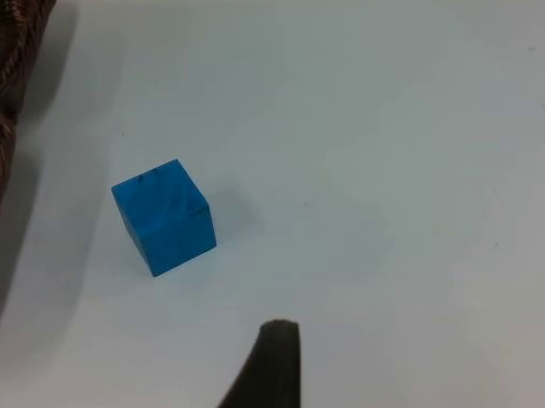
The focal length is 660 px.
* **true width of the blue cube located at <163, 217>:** 53mm
